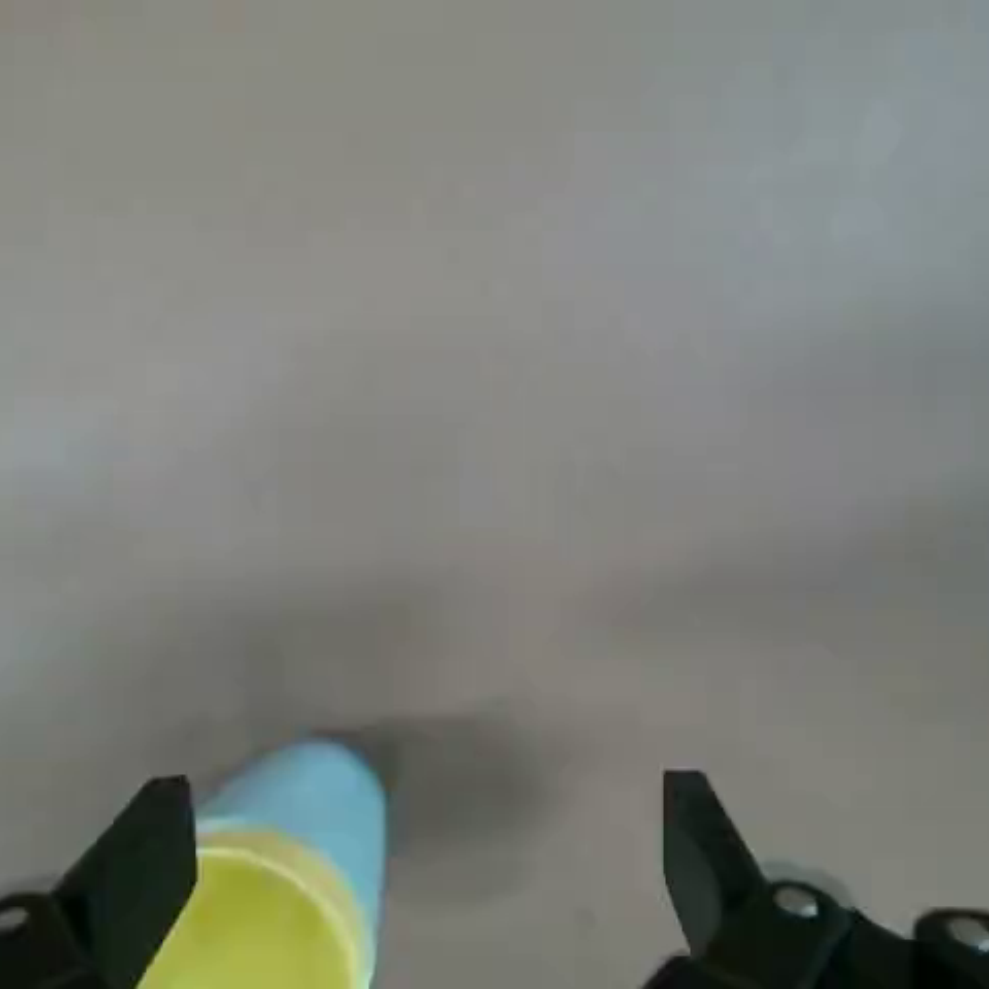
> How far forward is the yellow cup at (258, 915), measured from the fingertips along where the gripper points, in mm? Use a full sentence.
Along the gripper's pointing direction, the yellow cup at (258, 915) lies ahead of the fingertips by 52 millimeters.
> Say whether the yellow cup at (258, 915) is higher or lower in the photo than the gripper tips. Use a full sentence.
In the photo, the yellow cup at (258, 915) appears lower than the gripper tips.
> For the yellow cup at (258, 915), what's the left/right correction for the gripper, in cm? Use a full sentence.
Measured left/right from the fingertips, the yellow cup at (258, 915) sits 5.1 centimeters left.
